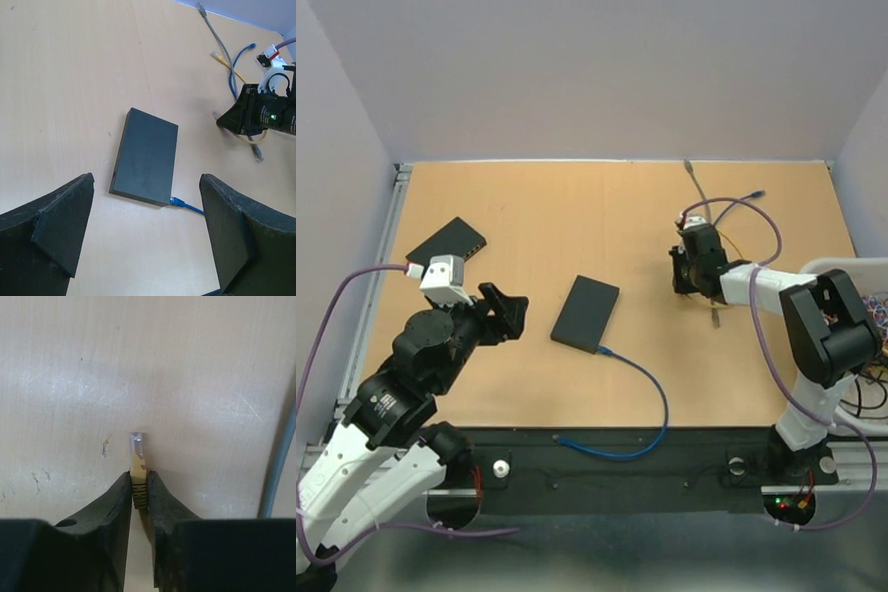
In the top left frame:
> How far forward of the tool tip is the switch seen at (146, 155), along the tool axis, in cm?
17.4 centimeters
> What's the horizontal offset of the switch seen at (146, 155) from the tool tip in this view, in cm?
left 1.2 centimeters
